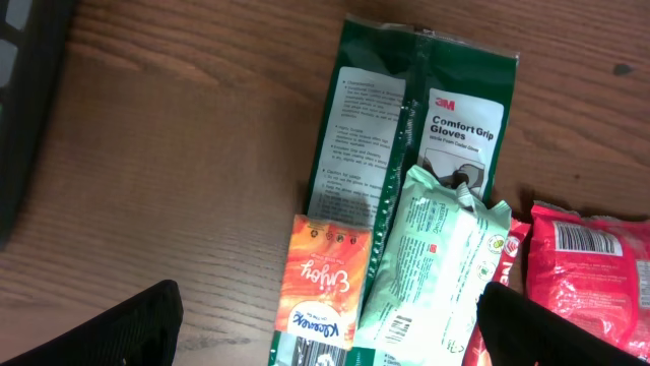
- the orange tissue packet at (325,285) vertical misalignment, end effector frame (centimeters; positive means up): -7
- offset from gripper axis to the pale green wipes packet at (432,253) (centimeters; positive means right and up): (7, -6)
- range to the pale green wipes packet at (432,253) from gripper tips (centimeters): 14
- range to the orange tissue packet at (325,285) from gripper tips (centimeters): 11
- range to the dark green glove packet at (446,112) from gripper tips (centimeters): 19
